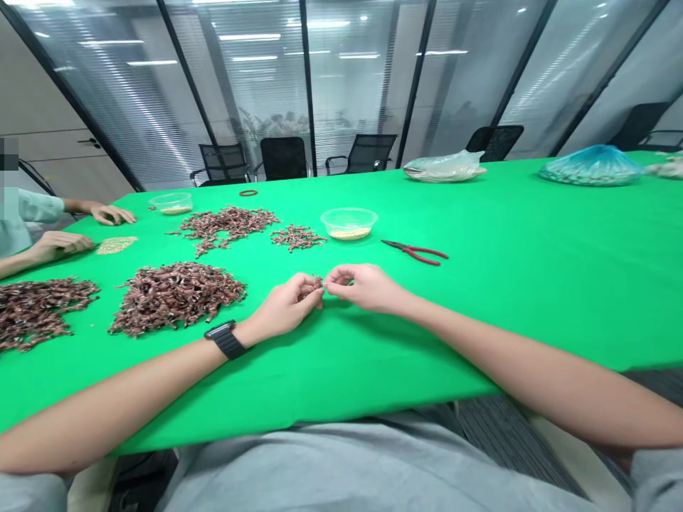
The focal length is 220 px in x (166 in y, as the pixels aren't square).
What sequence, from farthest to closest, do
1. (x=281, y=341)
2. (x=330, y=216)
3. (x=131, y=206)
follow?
1. (x=131, y=206)
2. (x=330, y=216)
3. (x=281, y=341)

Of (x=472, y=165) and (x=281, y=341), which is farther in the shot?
(x=472, y=165)

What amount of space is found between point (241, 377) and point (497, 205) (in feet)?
2.811

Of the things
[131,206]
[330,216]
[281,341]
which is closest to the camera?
[281,341]

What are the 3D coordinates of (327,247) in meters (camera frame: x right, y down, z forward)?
(-0.037, -0.027, 0.534)

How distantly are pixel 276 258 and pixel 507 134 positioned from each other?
204.5 cm

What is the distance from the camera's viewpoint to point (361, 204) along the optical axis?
79.6 centimetres

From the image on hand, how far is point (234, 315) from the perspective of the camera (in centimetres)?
35.5

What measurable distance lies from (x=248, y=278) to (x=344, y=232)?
27.8 centimetres

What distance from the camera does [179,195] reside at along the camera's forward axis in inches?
29.02

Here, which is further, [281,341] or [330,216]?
[330,216]

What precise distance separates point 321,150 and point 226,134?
5.708ft

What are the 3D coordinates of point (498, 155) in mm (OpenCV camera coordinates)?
(1111, -967, 1777)

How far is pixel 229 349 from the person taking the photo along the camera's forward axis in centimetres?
26.2

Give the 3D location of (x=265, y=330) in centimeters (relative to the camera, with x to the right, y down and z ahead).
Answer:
(-10.2, 13.0, 28.4)

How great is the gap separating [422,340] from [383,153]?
243.7cm

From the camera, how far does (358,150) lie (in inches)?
87.90

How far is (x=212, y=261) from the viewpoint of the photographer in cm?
48.8

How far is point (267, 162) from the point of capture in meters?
2.099

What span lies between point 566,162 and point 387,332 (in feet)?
3.656

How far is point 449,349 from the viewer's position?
31.4 centimetres

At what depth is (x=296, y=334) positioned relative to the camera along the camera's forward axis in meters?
0.319
